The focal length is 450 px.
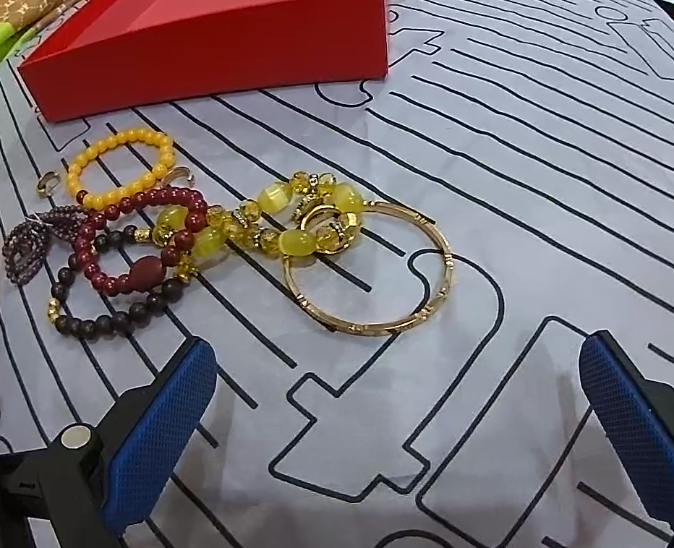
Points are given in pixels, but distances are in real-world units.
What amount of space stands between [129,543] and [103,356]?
0.231 feet

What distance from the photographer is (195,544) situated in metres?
0.112

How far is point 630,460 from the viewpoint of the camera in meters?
0.076

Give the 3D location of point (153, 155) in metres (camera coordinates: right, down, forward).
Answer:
(-0.098, -0.059, 0.216)

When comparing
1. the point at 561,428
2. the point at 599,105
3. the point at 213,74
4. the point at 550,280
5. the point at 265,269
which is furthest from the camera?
the point at 213,74

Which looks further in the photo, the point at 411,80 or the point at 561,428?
the point at 411,80

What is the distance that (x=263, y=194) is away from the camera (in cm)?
16.7

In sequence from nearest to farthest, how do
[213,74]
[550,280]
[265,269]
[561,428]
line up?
[561,428], [550,280], [265,269], [213,74]

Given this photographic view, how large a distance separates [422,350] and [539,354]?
0.037 m

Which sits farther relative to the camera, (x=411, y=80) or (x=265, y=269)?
(x=411, y=80)

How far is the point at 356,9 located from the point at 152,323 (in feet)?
0.536

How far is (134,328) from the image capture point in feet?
0.521

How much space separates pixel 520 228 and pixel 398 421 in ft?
0.275

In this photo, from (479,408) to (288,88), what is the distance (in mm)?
187

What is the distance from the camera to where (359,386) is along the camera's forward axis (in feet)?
0.441

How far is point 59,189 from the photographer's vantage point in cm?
21.6

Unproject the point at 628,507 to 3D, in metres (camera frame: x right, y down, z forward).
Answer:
(0.079, 0.071, 0.096)

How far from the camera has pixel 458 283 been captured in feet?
0.486

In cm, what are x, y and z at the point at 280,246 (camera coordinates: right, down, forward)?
(-2.0, -0.9, 15.8)

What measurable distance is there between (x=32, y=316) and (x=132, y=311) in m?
0.063

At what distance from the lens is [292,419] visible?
5.19 inches

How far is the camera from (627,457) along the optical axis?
7.9 centimetres

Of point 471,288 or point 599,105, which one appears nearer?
point 471,288
